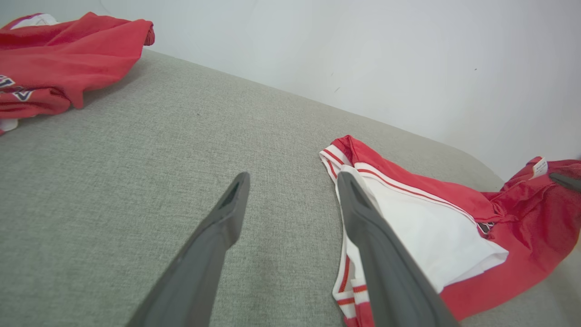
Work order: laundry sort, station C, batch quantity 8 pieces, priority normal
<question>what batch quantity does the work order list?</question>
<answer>The work order lists a batch quantity of 8 pieces.</answer>
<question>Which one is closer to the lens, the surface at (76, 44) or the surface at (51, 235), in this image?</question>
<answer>It looks like the surface at (51, 235) is nearer.</answer>
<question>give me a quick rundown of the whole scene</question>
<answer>Red and white fabric items, which look like clothing, lie on a grey textured surface, with some at the upper left and more on the right. A plain pale wall is behind them. The dark gripper reaches in from the bottom of the frame.</answer>
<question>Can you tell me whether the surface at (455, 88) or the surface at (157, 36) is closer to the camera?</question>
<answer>Pretty sure it's the surface at (157, 36).</answer>
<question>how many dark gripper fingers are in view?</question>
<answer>Two</answer>
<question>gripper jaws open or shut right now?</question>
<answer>Open</answer>
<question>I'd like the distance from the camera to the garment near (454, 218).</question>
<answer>It's roughly 21.7 cm from the lens.</answer>
